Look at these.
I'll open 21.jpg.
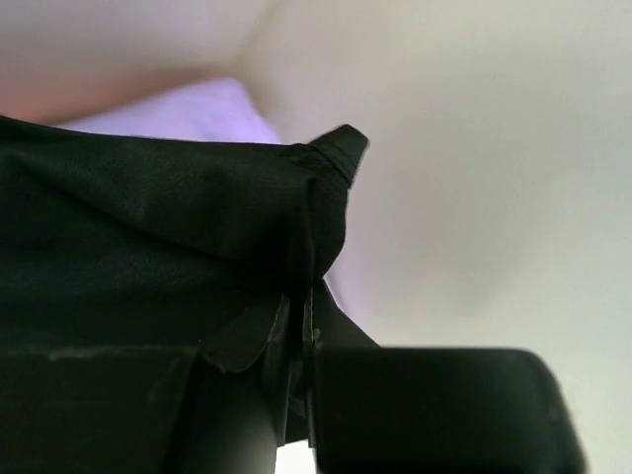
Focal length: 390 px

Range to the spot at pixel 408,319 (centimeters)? ~29.6 centimeters
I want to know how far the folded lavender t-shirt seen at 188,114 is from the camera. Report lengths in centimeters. ~28.6 centimeters
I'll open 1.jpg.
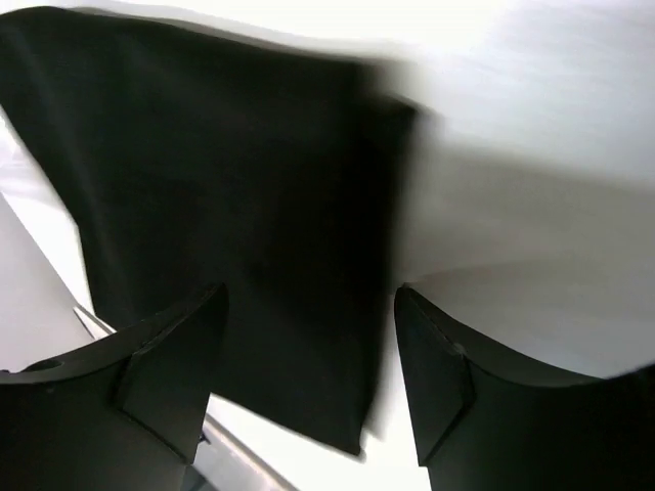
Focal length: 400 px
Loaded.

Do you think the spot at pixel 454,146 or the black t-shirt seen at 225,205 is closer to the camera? the spot at pixel 454,146
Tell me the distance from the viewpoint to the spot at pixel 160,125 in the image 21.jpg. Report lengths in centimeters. ~27.1 centimeters
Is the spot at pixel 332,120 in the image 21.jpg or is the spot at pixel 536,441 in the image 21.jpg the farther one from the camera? the spot at pixel 332,120 in the image 21.jpg
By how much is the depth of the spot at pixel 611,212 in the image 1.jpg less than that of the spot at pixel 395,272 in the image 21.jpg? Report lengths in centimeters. 19.7 centimeters
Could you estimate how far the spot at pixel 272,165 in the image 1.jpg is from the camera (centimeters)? ~14.0 centimeters
